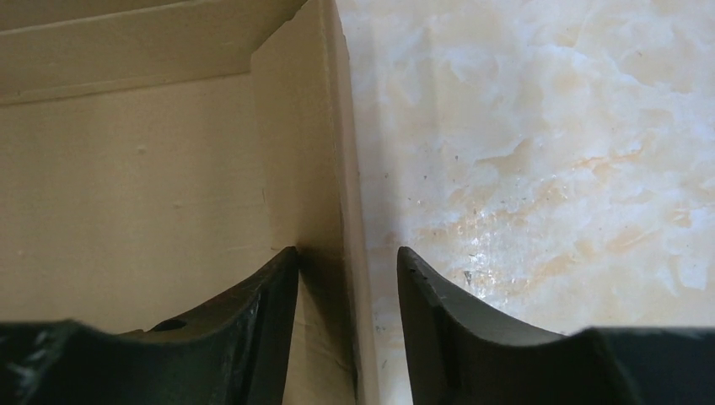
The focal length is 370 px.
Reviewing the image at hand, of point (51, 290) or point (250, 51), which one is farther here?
point (51, 290)

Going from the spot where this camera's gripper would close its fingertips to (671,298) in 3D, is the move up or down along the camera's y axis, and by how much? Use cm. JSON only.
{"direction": "down", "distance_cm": 2.4}

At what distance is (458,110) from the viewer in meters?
0.182

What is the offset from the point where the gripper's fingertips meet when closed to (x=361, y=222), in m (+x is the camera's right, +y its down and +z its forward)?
(0.006, -0.012, 0.035)

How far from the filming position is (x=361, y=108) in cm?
18.6

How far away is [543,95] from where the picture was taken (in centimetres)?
17.8

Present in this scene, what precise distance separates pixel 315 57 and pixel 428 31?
81 mm

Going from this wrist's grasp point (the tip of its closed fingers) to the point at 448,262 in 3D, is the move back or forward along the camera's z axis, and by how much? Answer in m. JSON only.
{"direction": "forward", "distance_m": 0.033}

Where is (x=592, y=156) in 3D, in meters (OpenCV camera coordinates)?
(0.114, -0.024, 0.176)

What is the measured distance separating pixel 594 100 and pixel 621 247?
0.238ft

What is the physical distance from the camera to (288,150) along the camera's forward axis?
15.6 centimetres

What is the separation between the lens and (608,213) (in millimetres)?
175

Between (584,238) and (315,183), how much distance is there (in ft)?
0.438

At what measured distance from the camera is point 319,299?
144 millimetres

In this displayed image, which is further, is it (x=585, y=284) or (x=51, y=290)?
(x=51, y=290)

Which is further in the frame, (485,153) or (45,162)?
(45,162)

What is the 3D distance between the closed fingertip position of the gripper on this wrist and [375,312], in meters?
0.051

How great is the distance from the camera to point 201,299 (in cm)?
19.3

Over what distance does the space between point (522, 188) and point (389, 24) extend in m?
0.106

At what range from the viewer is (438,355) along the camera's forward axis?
0.077 meters

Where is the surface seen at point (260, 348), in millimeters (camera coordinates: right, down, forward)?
(-23, 33, 84)

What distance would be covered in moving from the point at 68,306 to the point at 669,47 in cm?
33.8

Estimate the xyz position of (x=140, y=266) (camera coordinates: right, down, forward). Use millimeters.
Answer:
(-118, 33, 196)

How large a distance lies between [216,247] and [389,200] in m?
0.094

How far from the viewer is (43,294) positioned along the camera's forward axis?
20.1 centimetres
